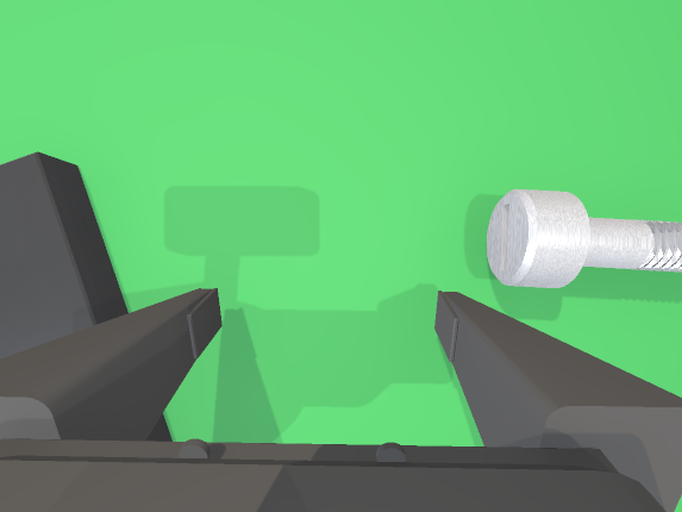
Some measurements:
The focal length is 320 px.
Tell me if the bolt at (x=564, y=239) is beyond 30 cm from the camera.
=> No.
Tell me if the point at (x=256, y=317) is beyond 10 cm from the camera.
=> Yes.
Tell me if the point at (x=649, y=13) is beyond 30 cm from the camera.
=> No.
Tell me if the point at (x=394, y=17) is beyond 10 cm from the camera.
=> Yes.
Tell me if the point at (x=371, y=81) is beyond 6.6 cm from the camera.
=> Yes.
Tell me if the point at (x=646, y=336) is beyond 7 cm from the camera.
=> Yes.
